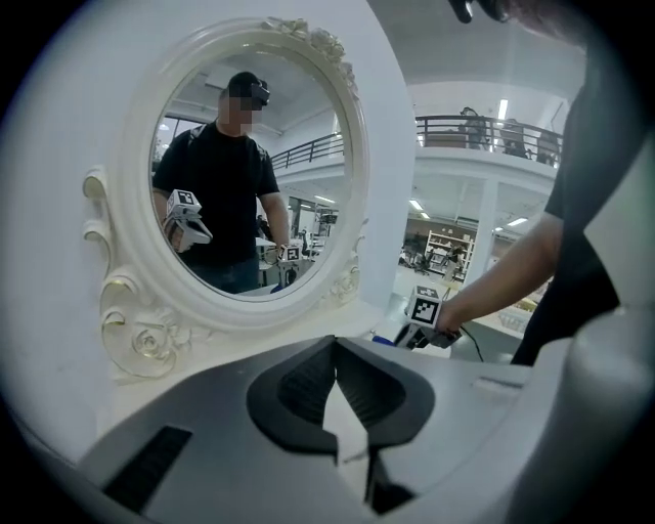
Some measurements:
From the lens, the spot at pixel (353, 278) is about five hundred fifty millimetres away.
The range from the camera to the spot at pixel (352, 317) is four hundred ninety-eight millimetres.
The spot at pixel (407, 343) and the spot at pixel (359, 308) differ in depth, and the closer of them is the spot at pixel (407, 343).
From the viewpoint of this photo, the spot at pixel (237, 306) is two hundred fifty-six millimetres away.
The distance from the camera to the spot at pixel (388, 330) is five hundred eighty-eight millimetres.
